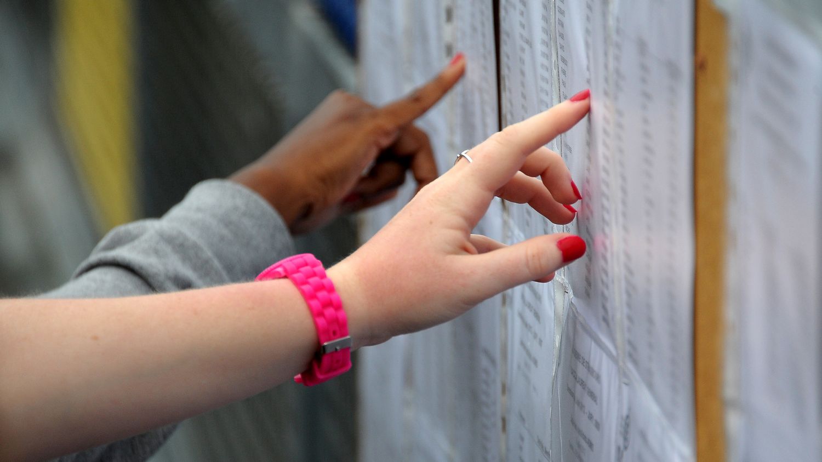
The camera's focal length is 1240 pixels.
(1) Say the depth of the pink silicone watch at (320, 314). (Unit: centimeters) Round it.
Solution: 63 cm
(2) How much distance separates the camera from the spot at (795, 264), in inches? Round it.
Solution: 19 in
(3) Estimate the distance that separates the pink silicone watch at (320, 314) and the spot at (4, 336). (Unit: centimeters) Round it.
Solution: 15 cm
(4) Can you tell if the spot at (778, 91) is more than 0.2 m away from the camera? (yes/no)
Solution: yes
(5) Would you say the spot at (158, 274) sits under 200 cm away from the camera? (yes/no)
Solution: yes
